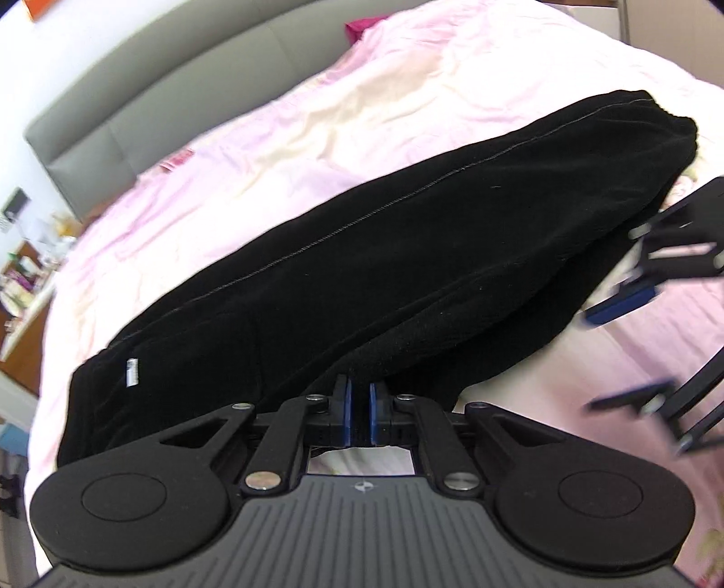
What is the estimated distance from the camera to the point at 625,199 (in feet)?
0.928

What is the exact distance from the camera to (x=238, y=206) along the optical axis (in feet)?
1.750

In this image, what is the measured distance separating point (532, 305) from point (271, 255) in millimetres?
274

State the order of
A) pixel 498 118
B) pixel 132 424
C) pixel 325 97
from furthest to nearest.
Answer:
pixel 325 97 → pixel 498 118 → pixel 132 424

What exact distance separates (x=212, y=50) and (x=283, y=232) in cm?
94.9

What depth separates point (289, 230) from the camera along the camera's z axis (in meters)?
0.382

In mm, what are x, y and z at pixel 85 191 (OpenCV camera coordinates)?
(-974, -396, 860)

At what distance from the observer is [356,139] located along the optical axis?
521 mm

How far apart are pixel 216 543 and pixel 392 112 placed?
63.9 centimetres

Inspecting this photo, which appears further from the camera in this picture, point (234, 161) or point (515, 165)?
point (234, 161)

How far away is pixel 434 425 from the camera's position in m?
0.088

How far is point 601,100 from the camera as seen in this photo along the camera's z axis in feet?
1.307

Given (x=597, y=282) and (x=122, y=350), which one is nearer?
(x=597, y=282)

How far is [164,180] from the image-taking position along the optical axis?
2.356 ft

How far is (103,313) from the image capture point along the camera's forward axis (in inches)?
19.56

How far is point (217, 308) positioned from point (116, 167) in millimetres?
963

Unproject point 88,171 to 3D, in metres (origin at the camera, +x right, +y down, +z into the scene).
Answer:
(-0.951, -0.461, 0.830)
